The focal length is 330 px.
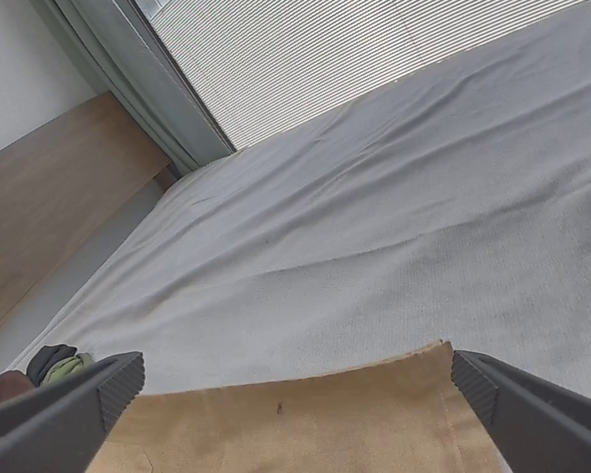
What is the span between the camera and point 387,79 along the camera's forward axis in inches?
37.36

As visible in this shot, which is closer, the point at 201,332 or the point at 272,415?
the point at 272,415

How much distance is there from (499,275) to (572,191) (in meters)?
0.110

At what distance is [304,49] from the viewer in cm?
96.6

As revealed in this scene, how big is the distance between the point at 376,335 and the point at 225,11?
1112mm

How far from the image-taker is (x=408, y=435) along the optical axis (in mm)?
187

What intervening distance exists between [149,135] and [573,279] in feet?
4.413

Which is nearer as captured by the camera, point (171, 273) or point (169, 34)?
point (171, 273)

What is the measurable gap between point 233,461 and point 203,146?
1.141m

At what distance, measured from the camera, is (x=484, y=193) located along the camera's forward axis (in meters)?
0.308

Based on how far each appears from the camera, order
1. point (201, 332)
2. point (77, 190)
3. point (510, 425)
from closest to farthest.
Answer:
point (510, 425) → point (201, 332) → point (77, 190)

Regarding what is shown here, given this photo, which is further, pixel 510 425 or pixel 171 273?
pixel 171 273

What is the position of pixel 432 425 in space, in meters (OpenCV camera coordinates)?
(0.082, 0.116, 0.182)

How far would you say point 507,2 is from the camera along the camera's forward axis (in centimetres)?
70.2

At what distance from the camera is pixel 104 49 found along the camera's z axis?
98.2 cm

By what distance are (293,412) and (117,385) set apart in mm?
187

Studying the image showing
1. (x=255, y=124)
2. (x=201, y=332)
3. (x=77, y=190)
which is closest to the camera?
(x=201, y=332)

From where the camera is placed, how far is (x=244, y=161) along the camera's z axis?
0.993 meters

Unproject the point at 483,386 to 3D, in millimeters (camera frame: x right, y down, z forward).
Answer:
(49, 41, 79)

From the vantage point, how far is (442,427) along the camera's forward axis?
17.8 cm

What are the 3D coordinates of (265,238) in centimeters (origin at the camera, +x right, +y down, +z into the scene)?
(-4.5, 0.3, 50.0)

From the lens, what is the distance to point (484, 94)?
1.539 feet

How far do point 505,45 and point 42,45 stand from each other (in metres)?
1.560
